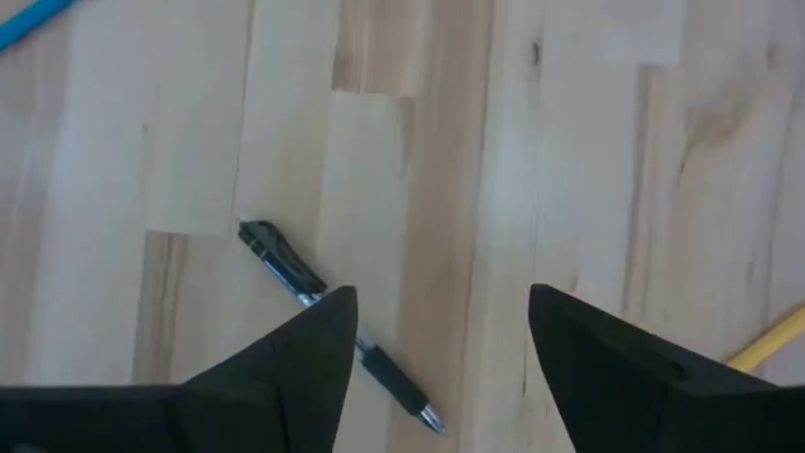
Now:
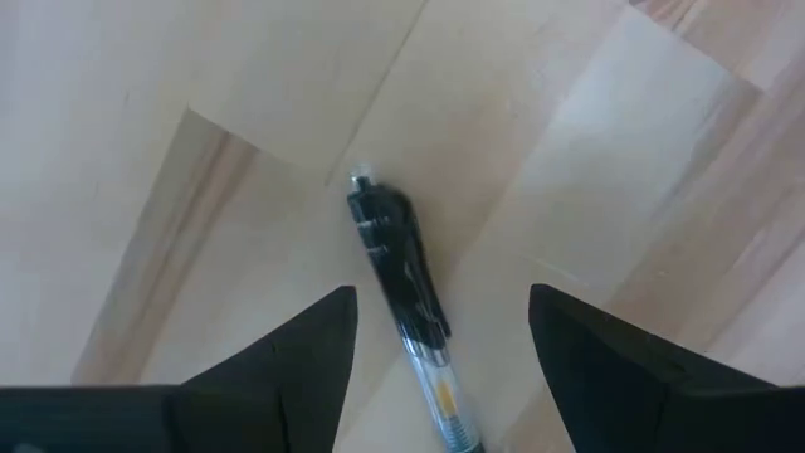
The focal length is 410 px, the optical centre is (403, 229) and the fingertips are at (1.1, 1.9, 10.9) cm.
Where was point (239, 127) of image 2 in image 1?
[175, 227]
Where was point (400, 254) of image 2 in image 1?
[278, 252]
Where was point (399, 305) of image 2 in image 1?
[290, 278]
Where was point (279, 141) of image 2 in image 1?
[198, 226]
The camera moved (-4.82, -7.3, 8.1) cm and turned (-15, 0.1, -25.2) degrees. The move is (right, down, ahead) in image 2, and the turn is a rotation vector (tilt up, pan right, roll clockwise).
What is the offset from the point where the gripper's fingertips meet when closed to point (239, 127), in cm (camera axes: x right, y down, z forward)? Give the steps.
In image 1: (175, 227)
Lens distortion: small
Without the rotation = (175, 227) rotated by (15, -0.1, 25.2) degrees = (207, 14)
Parallax in y = 14 − 127 = -113 px
Pixels from centre = 14 − 229 = -215 px
Depth = (focal length × move down − pixels from centre × move ahead) / parallax = (410 × (-7.3) − (-215) × 8.1) / (-113) = (-2993 − (-1741.5)) / (-113) = -1251.5 / (-113) = 11.1 cm
Right of the camera = (x − centre x) × depth / focal length = (239 − 403) × 11.1 / 410 = -4.4 cm
Down from the camera = (y − centre y) × depth / focal length = (127 − 229) × 11.1 / 410 = -2.8 cm
Offset = (right, down, depth) − fingertips = (-4.4, -2.8, 11.1) − (1.1, 1.9, 10.9) = (-5.5, -4.7, 0.2) cm
Would the fingertips close on that exact spot? no
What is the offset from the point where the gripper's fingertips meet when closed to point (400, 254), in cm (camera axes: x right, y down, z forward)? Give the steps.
In image 1: (278, 252)
Lens distortion: small
Without the rotation = (278, 252) rotated by (15, -0.1, 25.2) degrees = (299, 88)
Parallax in y = 88 − 254 = -166 px
Pixels from centre = 88 − 229 = -141 px
Depth = (focal length × move down − pixels from centre × move ahead) / parallax = (410 × (-7.3) − (-141) × 8.1) / (-166) = (-2993 − (-1142.1)) / (-166) = -1850.9 / (-166) = 11.2 cm
Right of the camera = (x − centre x) × depth / focal length = (400 − 403) × 11.2 / 410 = -0.1 cm
Down from the camera = (y − centre y) × depth / focal length = (254 − 229) × 11.2 / 410 = 0.7 cm
Offset = (right, down, depth) − fingertips = (-0.1, 0.7, 11.2) − (1.1, 1.9, 10.9) = (-1.2, -1.2, 0.3) cm
Would the fingertips close on that exact spot? maybe
